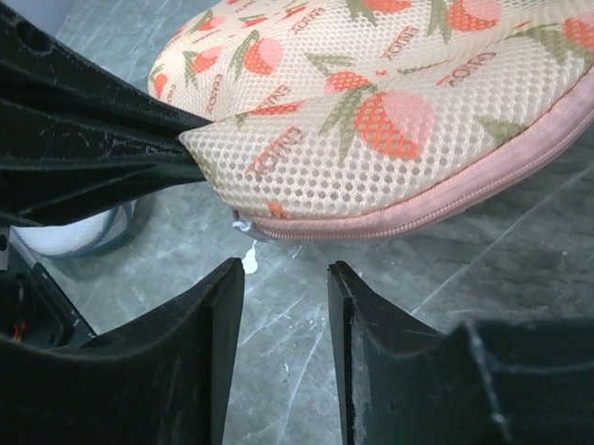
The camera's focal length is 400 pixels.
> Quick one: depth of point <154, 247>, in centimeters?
Around 34.6 centimeters
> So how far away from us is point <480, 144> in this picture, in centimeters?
Around 10.6 centimeters
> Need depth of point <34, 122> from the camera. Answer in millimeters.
Around 107 millimeters
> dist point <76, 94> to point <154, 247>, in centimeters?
Around 24.4 centimeters
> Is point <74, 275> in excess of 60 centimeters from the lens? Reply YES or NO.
NO
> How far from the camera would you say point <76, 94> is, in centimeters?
Around 11.6 centimeters
